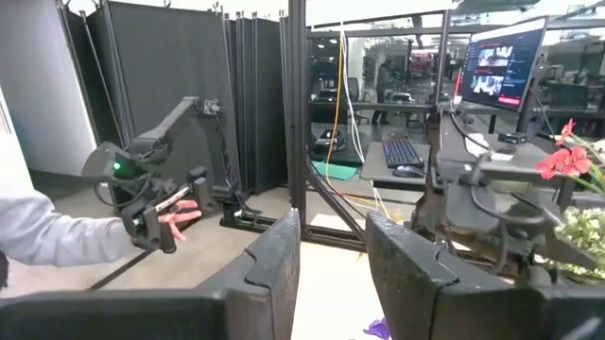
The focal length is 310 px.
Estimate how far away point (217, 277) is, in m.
0.06
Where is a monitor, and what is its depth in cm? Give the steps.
Location: (503, 47)
Endpoints: (489, 105), (509, 26)
Size in pixels = √((509 - 489)² + (105 - 26)²) = 81 px
Physical size ≈ 29.7 cm
Depth = focal length · physical size / size in pixels = 310 · 29.7 / 81 = 113.7 cm
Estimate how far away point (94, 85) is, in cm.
235.0
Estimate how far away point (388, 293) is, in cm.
8.5
